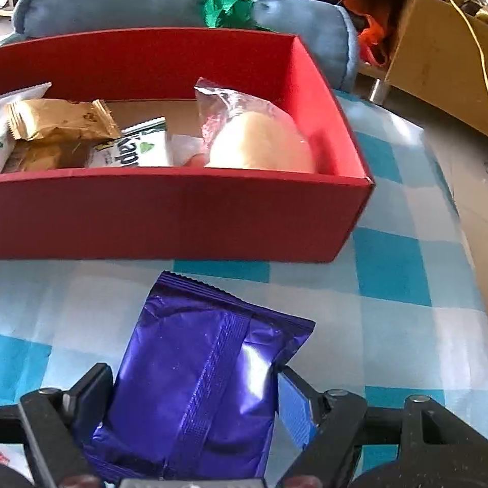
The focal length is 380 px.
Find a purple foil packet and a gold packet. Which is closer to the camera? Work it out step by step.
Purple foil packet: at (193, 405), depth ≈ 12.6 cm
Gold packet: at (49, 119), depth ≈ 22.2 cm
Depths: 12.6 < 22.2
Answer: purple foil packet
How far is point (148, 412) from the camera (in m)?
0.12
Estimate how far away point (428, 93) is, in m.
0.61
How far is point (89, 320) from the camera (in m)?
0.20
